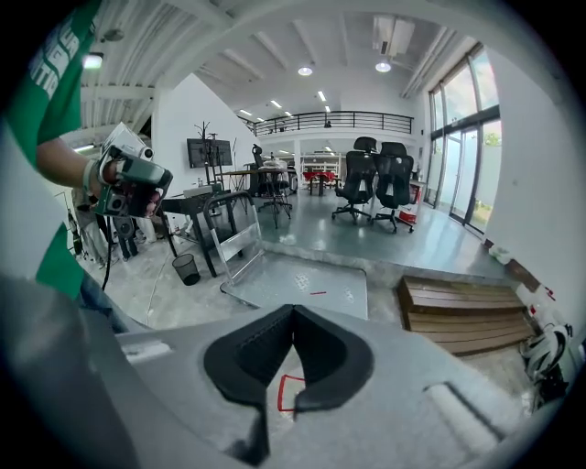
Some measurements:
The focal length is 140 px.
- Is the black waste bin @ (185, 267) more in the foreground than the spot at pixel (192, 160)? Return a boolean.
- true
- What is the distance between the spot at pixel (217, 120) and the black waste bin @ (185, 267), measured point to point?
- ~12.8 ft
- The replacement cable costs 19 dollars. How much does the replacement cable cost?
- The replacement cable costs 19 dollars.
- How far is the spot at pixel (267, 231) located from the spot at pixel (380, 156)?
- ~5.6 ft
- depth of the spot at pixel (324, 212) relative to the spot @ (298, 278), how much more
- ~4.3 ft
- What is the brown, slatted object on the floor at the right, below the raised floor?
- Wooden steps
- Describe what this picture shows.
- A wide-angle view past a black gripper shows a bright, white-walled workspace with office chairs, desks, tall windows and a person in a green shirt holding a device at the left.
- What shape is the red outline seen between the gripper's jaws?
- Roughly rectangular
